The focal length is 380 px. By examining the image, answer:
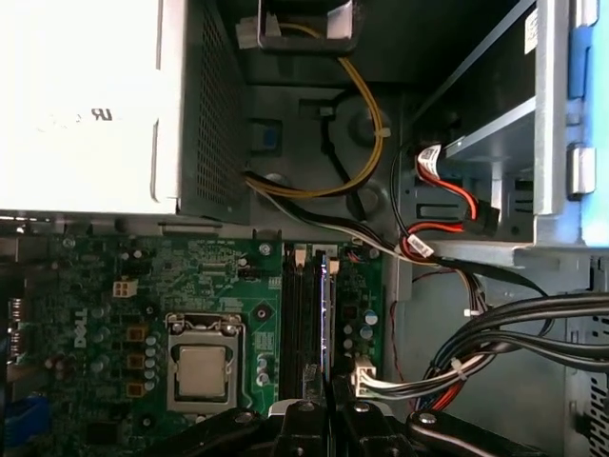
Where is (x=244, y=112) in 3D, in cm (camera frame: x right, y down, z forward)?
(-3.7, -7.5, 23.4)

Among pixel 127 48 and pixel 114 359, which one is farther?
pixel 114 359

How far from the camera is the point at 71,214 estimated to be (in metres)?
0.122

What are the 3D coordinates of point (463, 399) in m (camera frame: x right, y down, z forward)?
(0.119, 0.123, 0.277)

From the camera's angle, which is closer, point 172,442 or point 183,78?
point 172,442

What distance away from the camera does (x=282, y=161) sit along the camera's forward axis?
0.264 meters

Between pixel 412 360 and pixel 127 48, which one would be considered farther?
pixel 412 360

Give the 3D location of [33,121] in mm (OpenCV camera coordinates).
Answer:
(-80, -33, 111)

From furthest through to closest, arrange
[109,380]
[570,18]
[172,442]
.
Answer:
[109,380] > [570,18] > [172,442]

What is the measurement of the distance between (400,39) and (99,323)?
24.9cm

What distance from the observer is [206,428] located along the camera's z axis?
9.1cm

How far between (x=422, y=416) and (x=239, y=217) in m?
0.155

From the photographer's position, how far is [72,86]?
111 mm

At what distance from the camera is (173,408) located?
247 mm

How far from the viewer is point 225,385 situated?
24.9 centimetres

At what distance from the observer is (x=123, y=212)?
111 millimetres

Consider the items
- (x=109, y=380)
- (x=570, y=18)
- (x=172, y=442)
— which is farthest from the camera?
(x=109, y=380)

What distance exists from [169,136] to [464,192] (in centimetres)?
13.7

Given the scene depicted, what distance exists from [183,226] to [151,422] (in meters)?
0.133

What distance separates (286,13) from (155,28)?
4.0 centimetres

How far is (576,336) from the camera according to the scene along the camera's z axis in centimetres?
26.9

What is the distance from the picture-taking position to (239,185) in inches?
8.67

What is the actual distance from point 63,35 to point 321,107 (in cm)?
17.3
